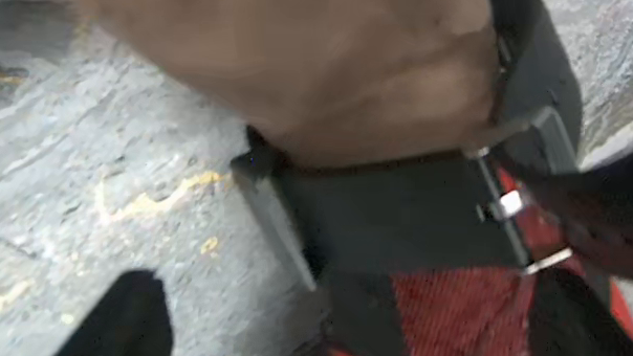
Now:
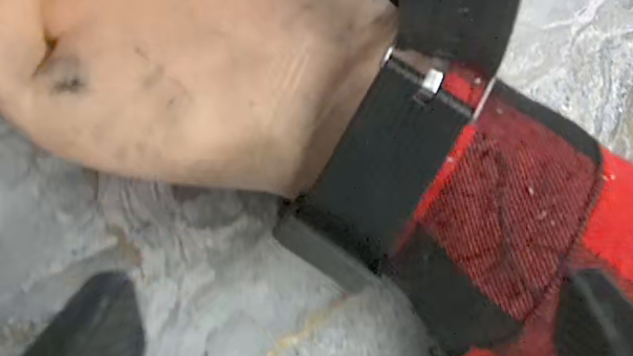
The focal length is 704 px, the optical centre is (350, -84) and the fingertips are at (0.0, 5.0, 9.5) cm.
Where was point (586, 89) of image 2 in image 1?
[600, 56]
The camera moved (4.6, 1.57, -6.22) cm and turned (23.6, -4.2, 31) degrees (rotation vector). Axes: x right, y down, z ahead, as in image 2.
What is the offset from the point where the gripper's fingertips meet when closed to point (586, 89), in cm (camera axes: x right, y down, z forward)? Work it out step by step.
Match in image 1: (600, 56)
Lens distortion: small
Corrected for the turn = (600, 56) rotated by (-23.6, 4.2, -31) degrees = (827, 192)
Shift in x = 827 - 586 = 241 px
Pixels from centre = 827 - 350 = 477 px
Depth = (focal length * move right - pixels from centre * move ahead) / shift = (704 * 4.6 - 477 * (-6.22)) / 241 = (3238.4 - (-2966.94)) / 241 = 6205.34 / 241 = 25.7 cm
Right of the camera ~ 8.7 cm
Down from the camera ~ 5.9 cm
Offset = (right, down, depth) - fingertips = (8.7, 5.9, 25.7) - (0.0, 5.0, 9.5) = (8.7, 0.9, 16.2) cm
Would the fingertips close on that exact spot? no
